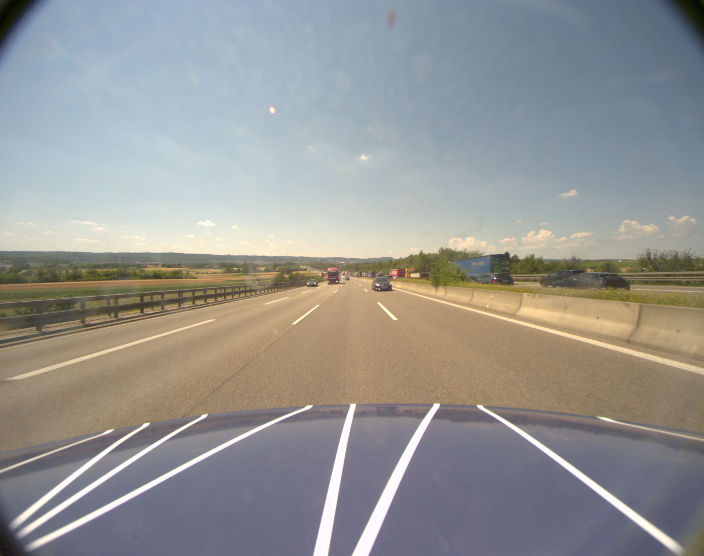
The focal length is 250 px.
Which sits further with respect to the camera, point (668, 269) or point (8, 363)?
point (668, 269)

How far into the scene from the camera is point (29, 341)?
759 cm

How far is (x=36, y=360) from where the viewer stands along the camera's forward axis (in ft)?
19.5

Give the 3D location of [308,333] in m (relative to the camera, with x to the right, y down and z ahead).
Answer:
(-1.39, 1.63, 7.63)

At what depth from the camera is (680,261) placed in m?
22.6

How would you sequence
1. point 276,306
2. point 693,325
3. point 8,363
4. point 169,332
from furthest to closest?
point 276,306, point 169,332, point 8,363, point 693,325

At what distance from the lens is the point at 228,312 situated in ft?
44.4

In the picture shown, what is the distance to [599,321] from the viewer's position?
5.76 m

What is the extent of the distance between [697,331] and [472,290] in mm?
7938

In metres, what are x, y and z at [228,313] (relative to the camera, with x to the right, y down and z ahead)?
(-6.78, 1.76, 13.43)

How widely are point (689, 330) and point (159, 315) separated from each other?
17956 millimetres

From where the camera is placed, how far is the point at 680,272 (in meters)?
19.8

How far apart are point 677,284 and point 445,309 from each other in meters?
23.4

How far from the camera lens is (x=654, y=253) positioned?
79.9 feet

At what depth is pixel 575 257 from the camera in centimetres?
3387

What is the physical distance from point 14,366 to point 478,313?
13.6 m

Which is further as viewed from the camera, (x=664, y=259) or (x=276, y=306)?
(x=664, y=259)

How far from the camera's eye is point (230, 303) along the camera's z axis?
19.1 m

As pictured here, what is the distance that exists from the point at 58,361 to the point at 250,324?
4.85 metres

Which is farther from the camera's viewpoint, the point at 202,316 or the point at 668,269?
the point at 668,269

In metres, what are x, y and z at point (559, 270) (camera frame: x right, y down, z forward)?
(29.12, -1.45, 34.97)

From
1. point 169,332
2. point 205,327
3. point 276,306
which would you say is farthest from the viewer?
point 276,306

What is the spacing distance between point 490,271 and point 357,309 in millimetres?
25744
